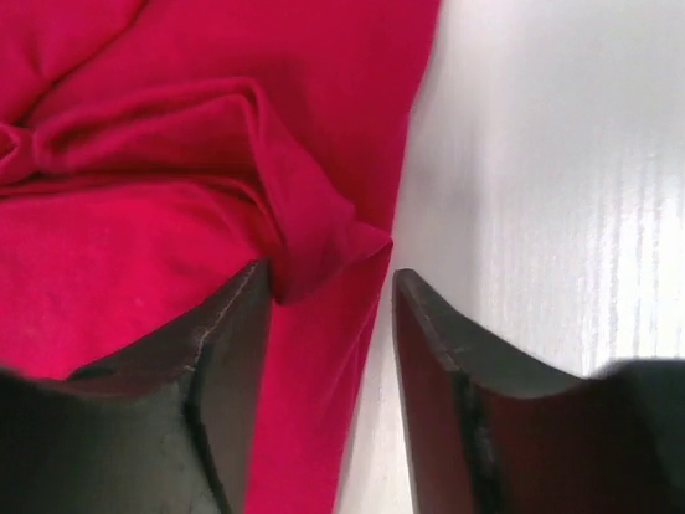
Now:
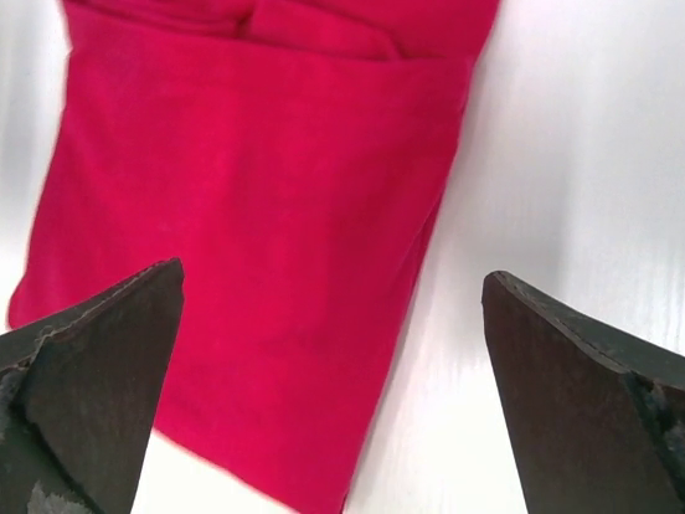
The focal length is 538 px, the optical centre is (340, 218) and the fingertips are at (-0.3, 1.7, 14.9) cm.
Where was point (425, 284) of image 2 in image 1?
[371, 371]
